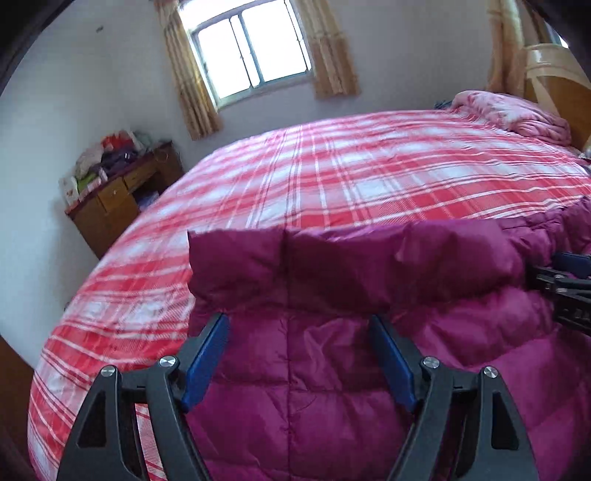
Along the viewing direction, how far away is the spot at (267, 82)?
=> roughly 158 centimetres
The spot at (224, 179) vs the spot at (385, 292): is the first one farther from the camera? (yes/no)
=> yes
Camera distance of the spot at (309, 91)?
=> roughly 157 centimetres
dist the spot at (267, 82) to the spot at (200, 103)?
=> roughly 62 centimetres
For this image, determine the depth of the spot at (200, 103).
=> roughly 155 centimetres
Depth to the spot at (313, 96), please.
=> roughly 159 centimetres
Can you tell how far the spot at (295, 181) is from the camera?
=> roughly 42 centimetres
